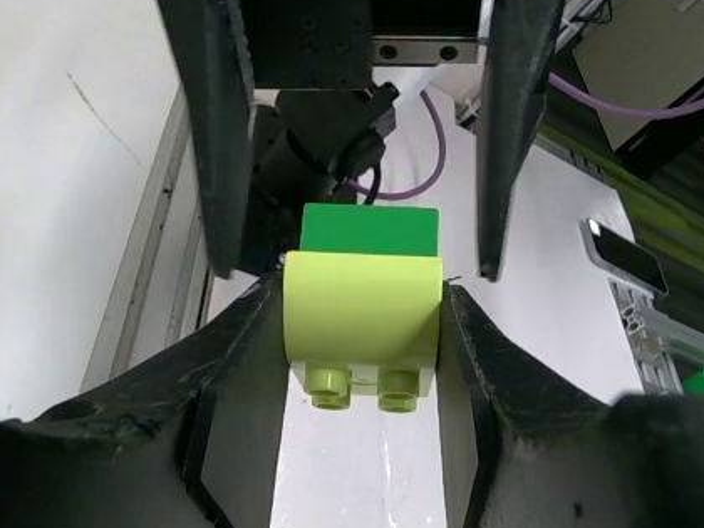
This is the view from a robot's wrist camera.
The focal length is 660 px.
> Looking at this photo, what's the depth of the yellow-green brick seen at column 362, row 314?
Somewhere near 13.4 cm.
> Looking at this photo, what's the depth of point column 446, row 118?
About 82.4 cm.
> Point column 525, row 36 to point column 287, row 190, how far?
They're about 40.5 cm apart.
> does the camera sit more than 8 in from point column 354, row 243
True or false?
false
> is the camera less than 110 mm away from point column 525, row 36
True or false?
false
